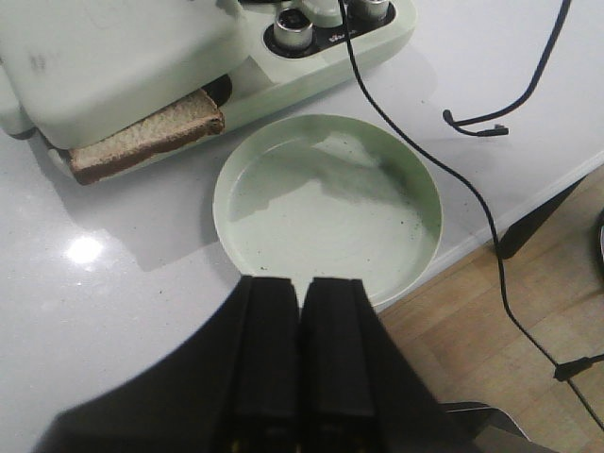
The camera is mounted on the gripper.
What is the depth value of the surface at (73, 349) (centimeters)? Approximately 32.2 cm.
Can you estimate how far the surface at (117, 321) is from the surface at (456, 176) (centimeters)? Approximately 30.5 cm.
Distance from the surface at (146, 111) to the surface at (183, 98) (centimeters)? Approximately 2.9 cm.
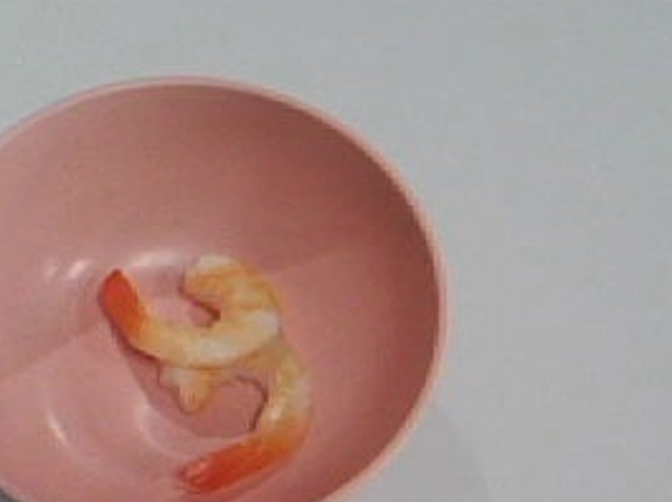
What is the depth value of the surface at (645, 341) (centimeters)? Approximately 38.3 cm.
Can you estimate how far the surface at (556, 325) is from the surface at (67, 178) (centimeters)? Approximately 15.1 cm.
Distance from the surface at (445, 178) to the surface at (44, 21) (centimeters)? Approximately 14.6 cm.
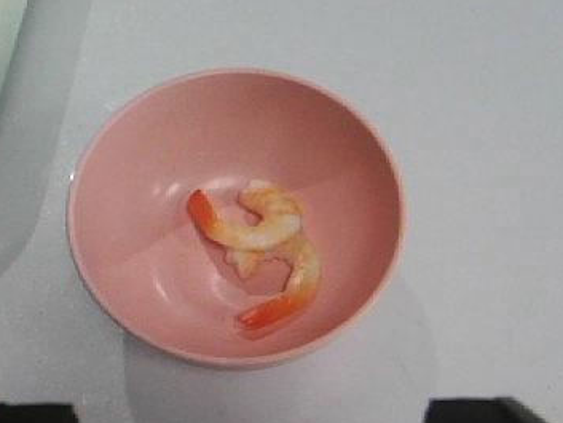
What is the depth value of the surface at (500, 359) (centimeters)? Approximately 34.6 cm.
Can you estimate how far the surface at (123, 162) is from the surface at (500, 359) (centimeters)? Approximately 18.4 cm.
Distance from the surface at (187, 406) to the surface at (295, 10) (centimeters)? Approximately 22.7 cm.
